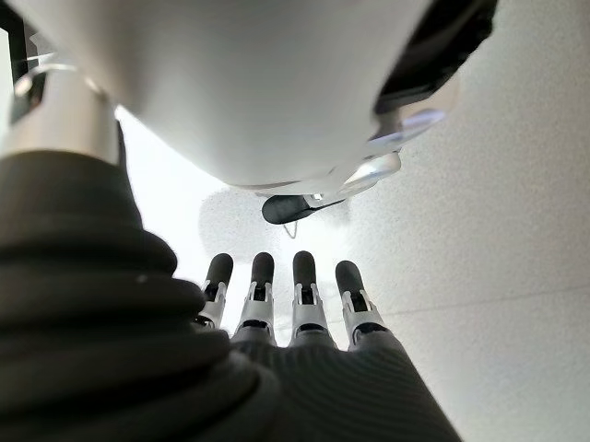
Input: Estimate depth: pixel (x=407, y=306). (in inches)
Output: Around 24.2 inches.
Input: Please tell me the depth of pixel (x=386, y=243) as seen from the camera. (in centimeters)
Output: Around 61.7 centimeters.
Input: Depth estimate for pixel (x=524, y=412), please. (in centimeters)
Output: Around 60.5 centimeters.
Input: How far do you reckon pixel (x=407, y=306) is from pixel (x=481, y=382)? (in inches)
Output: Around 8.2 inches.
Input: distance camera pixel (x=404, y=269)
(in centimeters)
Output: Around 61.6 centimeters.
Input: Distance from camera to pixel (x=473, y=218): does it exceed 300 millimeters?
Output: Yes.
